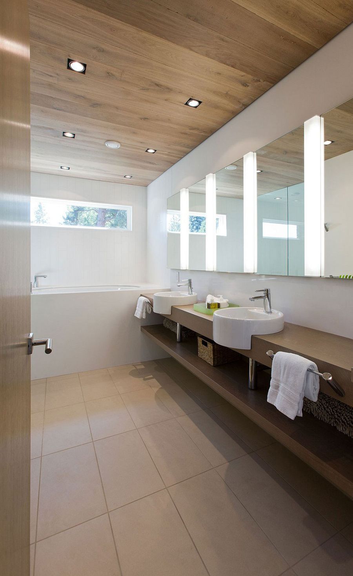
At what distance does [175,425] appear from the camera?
2117 millimetres

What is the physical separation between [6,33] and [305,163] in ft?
5.56

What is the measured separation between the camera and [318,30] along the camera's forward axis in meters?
1.50

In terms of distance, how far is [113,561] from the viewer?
45.2 inches

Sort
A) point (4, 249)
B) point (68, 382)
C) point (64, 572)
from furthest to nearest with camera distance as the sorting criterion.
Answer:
1. point (68, 382)
2. point (64, 572)
3. point (4, 249)

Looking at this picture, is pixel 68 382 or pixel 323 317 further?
pixel 68 382

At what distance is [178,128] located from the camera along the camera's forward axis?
8.44ft

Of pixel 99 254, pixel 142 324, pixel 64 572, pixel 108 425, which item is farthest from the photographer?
pixel 99 254

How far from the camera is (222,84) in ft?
6.39

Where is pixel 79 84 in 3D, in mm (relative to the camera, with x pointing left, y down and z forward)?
(729, -1531, 1984)

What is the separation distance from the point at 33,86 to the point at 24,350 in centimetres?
218

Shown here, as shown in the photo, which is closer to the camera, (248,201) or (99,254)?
(248,201)

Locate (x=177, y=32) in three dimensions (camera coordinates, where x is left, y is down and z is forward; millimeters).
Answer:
(-3, -1500, 1553)

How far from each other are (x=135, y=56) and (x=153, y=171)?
1993 millimetres

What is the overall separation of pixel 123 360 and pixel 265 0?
3394mm

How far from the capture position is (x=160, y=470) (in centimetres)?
166

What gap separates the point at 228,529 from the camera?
1.28 meters

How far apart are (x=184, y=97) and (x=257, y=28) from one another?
74cm

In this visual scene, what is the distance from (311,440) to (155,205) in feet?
11.7

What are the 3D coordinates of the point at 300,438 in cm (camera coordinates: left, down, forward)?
(-61, 74, 130)

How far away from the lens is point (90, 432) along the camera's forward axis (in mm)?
2059

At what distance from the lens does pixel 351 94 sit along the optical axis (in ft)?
4.84

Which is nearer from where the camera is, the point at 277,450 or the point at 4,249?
the point at 4,249
